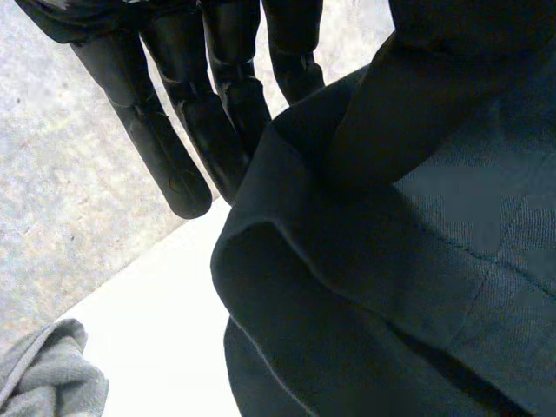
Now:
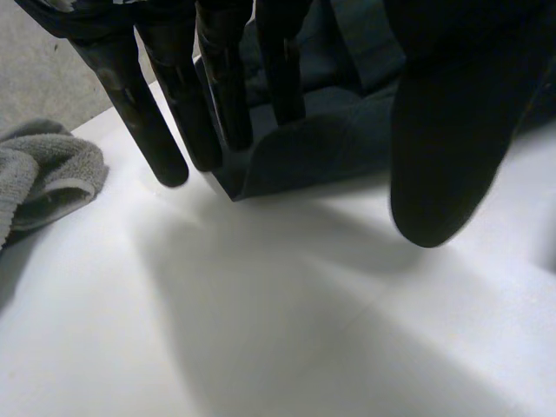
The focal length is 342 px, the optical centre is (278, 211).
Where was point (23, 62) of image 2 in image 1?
[46, 256]
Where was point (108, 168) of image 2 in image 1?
[108, 382]
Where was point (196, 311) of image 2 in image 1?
out of view
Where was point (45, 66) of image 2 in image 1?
[63, 255]
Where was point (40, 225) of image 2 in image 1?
out of view
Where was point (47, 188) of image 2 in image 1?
out of view
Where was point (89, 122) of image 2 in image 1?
[97, 293]
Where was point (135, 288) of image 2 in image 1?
out of view
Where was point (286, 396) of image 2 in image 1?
out of view
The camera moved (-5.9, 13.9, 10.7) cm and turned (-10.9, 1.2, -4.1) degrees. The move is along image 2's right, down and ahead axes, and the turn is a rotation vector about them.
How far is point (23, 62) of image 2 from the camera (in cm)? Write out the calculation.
Same point in image 1: (46, 256)
Lens distortion: small
With the camera's turn undone = (46, 256) rotated by (10.9, -1.2, 4.1) degrees = (36, 174)
Parallax in y = 174 - 62 = 112 px
Pixels from centre = 174 - 211 = -37 px
Depth = (focal length * move down - pixels from centre * move ahead) / parallax = (342 * 13.9 - (-37) * 10.7) / 112 = (4753.8 - (-395.9)) / 112 = 5149.7 / 112 = 46.0 cm
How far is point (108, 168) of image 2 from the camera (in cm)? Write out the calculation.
Same point in image 1: (108, 382)
Lens distortion: small
With the camera's turn undone = (108, 382) rotated by (10.9, -1.2, 4.1) degrees = (102, 297)
Parallax in y = 297 - 168 = 129 px
Pixels from centre = 297 - 211 = 86 px
Depth = (focal length * move down - pixels from centre * move ahead) / parallax = (342 * 13.9 - 86 * 10.7) / 129 = (4753.8 - 920.2) / 129 = 3833.6 / 129 = 29.7 cm
